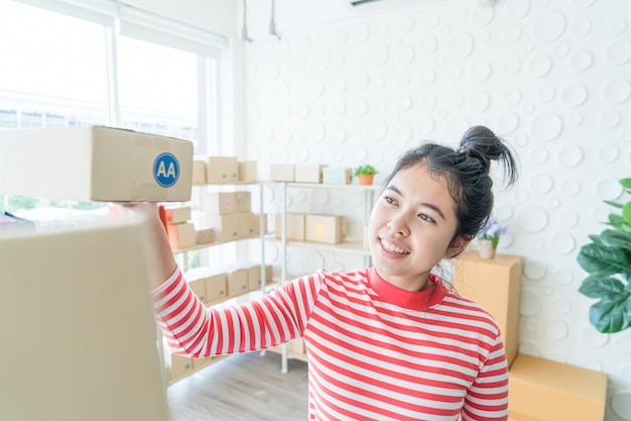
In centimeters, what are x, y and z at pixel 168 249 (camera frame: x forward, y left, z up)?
(65, 24, -6)

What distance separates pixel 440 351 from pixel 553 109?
1899 millimetres

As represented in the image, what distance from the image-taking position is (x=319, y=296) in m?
0.90

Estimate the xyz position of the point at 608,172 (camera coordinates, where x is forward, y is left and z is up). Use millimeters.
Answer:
(2033, -1501, 196)

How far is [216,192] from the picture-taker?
2.94 metres

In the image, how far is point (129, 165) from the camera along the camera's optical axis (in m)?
0.46

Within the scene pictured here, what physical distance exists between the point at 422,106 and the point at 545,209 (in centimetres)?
94

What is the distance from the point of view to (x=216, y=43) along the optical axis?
3.14 metres

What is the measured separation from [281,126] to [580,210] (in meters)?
2.09

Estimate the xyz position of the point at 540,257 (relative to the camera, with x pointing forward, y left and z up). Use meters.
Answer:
(2.23, -1.26, -0.27)

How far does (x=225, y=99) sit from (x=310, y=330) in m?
2.80

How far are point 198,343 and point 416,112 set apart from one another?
2181mm

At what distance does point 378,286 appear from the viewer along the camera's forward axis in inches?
34.8

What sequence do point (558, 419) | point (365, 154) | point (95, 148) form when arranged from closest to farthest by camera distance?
point (95, 148) → point (558, 419) → point (365, 154)

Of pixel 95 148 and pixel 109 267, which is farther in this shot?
pixel 95 148

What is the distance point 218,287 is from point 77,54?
1699 mm

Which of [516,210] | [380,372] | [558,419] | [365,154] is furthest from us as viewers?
[365,154]

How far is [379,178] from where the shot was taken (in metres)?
2.72

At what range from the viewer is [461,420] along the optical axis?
89 cm

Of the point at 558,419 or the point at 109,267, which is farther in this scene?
the point at 558,419

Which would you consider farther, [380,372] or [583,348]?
[583,348]

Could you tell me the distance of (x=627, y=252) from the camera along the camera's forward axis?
1659mm

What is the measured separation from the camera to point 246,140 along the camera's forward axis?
338 centimetres
